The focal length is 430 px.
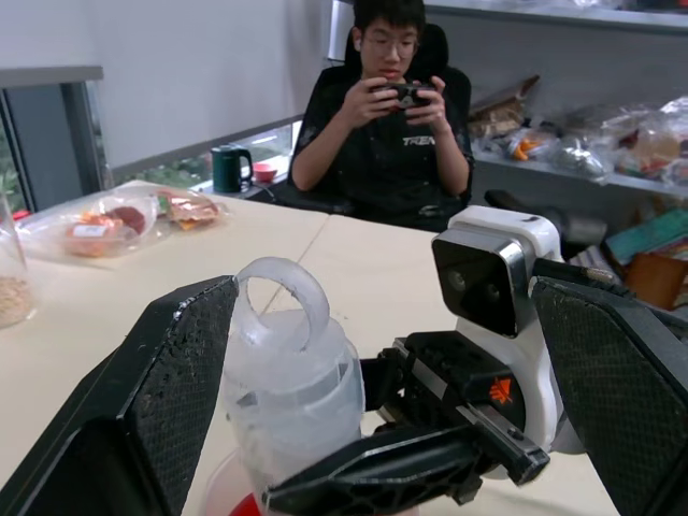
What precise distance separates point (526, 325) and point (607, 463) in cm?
9.6

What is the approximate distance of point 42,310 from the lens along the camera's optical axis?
1.414ft

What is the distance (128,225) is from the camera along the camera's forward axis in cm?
54.9

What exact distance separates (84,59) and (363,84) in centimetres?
55.9

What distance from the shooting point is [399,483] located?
0.119 m

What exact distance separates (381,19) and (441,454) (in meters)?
0.987

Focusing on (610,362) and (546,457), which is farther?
(546,457)

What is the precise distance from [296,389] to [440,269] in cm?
9.2

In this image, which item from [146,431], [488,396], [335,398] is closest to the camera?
[146,431]

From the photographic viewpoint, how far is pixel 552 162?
4.788 feet

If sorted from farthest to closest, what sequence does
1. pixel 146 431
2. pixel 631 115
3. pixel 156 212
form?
1. pixel 631 115
2. pixel 156 212
3. pixel 146 431

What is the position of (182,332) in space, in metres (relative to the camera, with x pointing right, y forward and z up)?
(-0.028, 0.073, -0.012)

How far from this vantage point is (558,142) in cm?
146.5

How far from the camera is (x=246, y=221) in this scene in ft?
2.194

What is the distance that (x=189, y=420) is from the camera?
74 millimetres

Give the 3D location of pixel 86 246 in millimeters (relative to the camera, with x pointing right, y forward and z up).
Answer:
(-304, 498, 16)

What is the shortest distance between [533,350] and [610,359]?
0.343 feet

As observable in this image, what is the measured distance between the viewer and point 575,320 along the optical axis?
8.3 cm

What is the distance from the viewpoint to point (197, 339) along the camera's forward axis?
78 mm

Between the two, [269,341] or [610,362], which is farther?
[269,341]

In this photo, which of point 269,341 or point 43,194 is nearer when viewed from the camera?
point 269,341

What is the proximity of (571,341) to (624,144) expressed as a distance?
1.615m

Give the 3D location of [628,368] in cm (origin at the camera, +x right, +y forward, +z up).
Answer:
(4.6, 6.8, -1.7)
